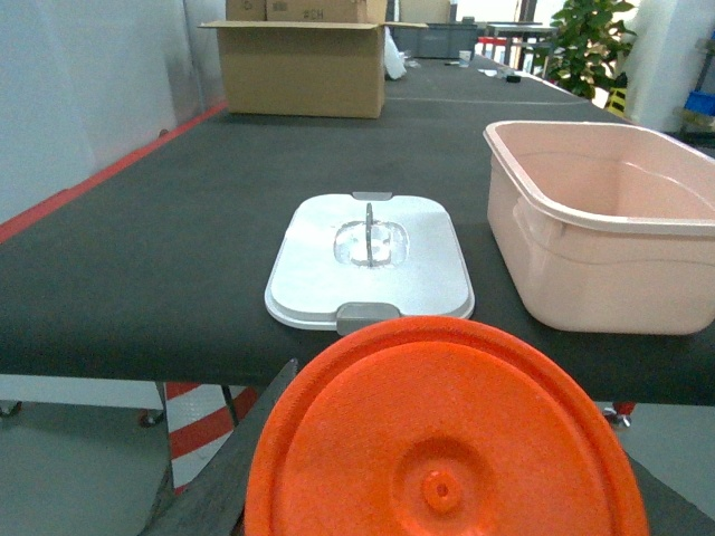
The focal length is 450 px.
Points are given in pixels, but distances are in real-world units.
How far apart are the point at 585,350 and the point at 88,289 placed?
0.570m

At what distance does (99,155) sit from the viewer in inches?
36.39

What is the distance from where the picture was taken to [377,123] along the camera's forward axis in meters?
1.283

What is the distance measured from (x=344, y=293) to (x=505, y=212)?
224mm

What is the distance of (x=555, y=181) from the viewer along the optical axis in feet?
2.143

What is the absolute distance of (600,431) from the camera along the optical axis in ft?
0.214

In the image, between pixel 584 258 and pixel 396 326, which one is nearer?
pixel 396 326

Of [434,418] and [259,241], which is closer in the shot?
[434,418]

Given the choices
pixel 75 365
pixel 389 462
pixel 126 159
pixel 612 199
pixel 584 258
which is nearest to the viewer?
pixel 389 462

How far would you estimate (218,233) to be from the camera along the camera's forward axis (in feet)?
2.214

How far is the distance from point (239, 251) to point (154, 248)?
0.122 metres

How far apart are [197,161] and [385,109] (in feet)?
2.368

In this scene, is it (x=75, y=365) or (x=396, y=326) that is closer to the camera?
(x=396, y=326)

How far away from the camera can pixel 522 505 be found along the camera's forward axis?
0.063 meters

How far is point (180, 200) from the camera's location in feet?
2.570

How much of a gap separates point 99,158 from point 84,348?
0.589m

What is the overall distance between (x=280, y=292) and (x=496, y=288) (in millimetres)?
258

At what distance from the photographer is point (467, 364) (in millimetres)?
68

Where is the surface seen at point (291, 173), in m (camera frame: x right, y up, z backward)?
(-0.142, 0.213, -0.909)

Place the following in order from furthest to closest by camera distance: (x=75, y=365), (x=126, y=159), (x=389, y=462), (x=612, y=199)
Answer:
(x=126, y=159) → (x=612, y=199) → (x=75, y=365) → (x=389, y=462)

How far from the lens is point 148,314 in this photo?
50.5 cm

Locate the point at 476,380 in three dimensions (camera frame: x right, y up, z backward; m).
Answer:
(0.017, -0.015, -0.068)

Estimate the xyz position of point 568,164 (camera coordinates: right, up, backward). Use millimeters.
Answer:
(297, 164, -639)
